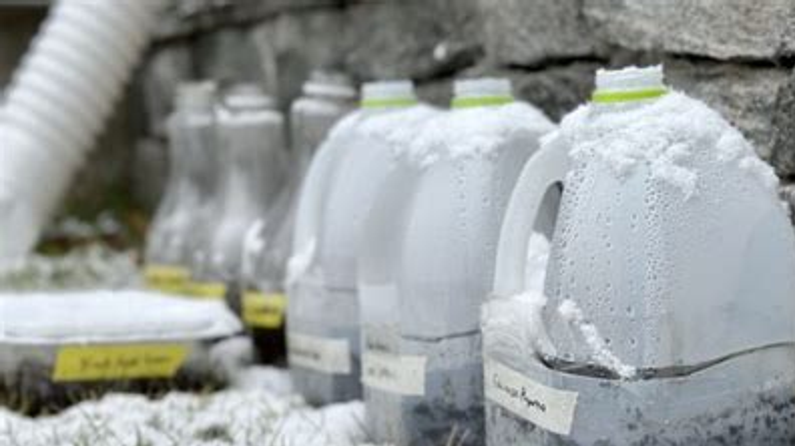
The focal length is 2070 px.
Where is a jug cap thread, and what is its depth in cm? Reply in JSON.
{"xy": [629, 85], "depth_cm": 108.2}
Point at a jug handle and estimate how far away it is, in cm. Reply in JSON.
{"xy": [526, 213], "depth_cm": 112.5}
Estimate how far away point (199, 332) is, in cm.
147.9
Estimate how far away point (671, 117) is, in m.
1.072
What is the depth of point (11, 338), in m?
1.430
